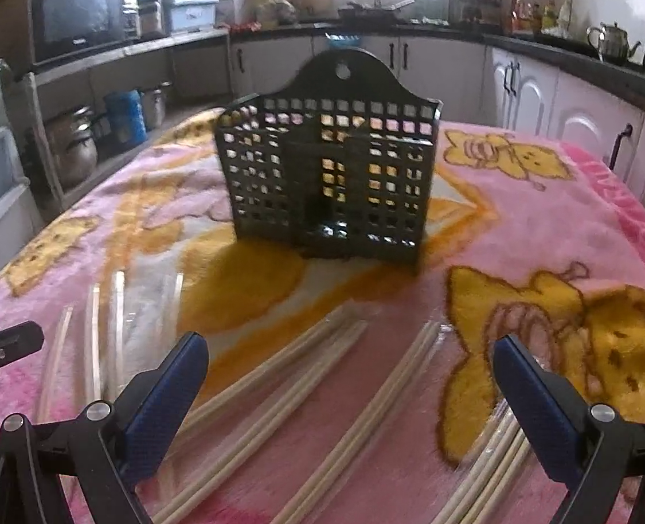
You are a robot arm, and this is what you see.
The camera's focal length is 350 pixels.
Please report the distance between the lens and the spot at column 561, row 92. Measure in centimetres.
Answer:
about 64.0 centimetres
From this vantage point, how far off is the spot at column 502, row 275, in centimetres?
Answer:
about 26.2 centimetres
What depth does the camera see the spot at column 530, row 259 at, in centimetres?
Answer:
about 27.3 centimetres
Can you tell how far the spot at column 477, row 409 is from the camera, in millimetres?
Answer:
about 177 millimetres
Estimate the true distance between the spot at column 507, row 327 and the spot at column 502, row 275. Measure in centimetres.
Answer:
about 5.8 centimetres
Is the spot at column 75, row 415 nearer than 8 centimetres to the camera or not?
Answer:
no
